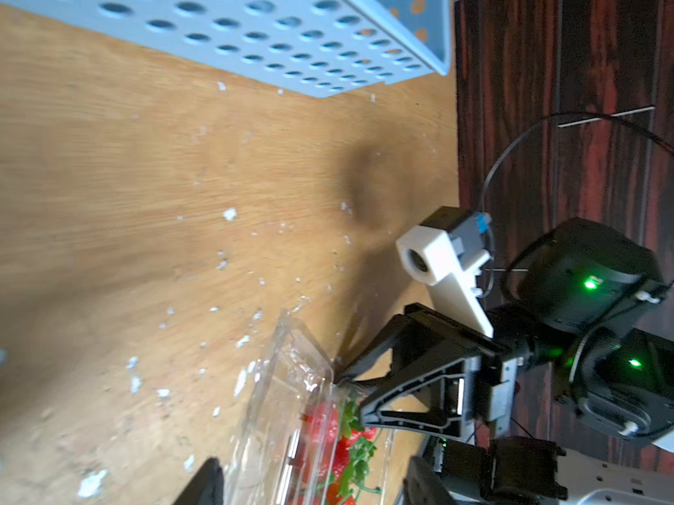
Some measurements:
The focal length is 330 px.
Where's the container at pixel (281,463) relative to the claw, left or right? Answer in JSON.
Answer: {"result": "left"}
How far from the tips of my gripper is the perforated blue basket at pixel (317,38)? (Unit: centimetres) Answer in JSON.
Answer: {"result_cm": 14.7}
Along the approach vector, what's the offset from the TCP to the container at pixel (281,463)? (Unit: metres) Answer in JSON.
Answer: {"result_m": 0.080}
